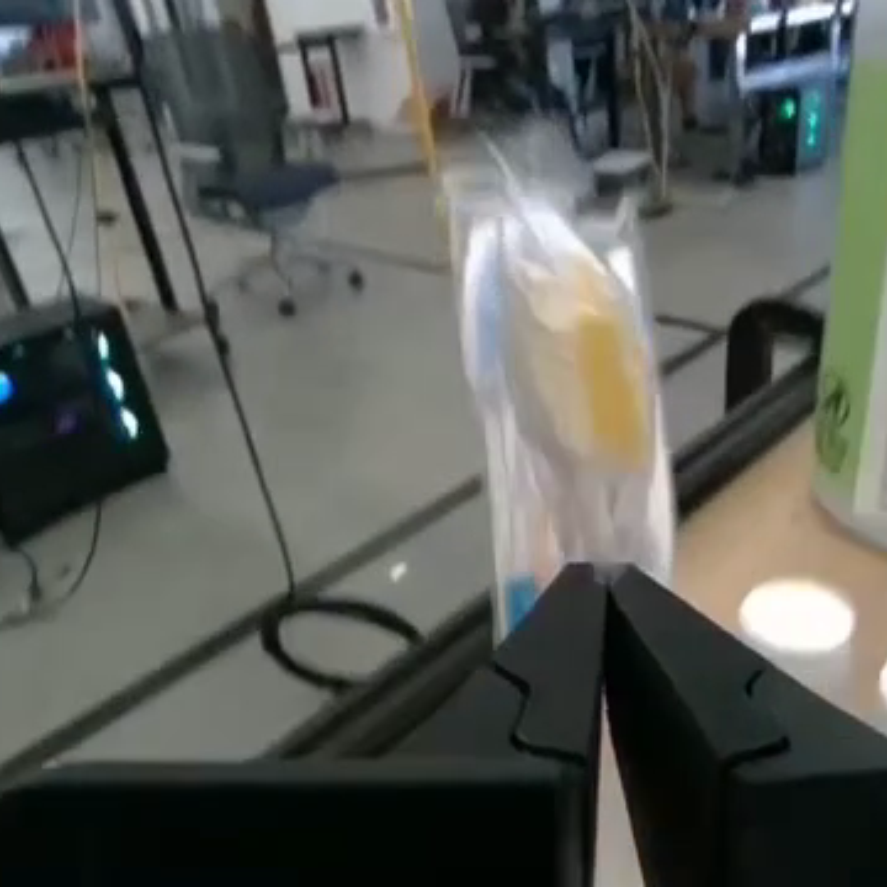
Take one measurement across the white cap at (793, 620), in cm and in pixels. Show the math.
Actual size ≈ 2.3 cm
Endpoints: (750, 591), (848, 657)
Apparent size = √((848 - 750)² + (657 - 591)²) = 118 px
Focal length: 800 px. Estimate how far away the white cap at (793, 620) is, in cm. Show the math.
Depth = focal length · actual size / apparent size = 800 · 2.3 / 118 = 15.6 cm
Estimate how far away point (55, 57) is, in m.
2.425
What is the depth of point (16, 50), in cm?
238.3
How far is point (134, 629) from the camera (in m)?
1.625
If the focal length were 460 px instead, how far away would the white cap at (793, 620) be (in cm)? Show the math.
Depth = focal length · actual size / apparent size = 460 · 2.3 / 118 = 9.0 cm
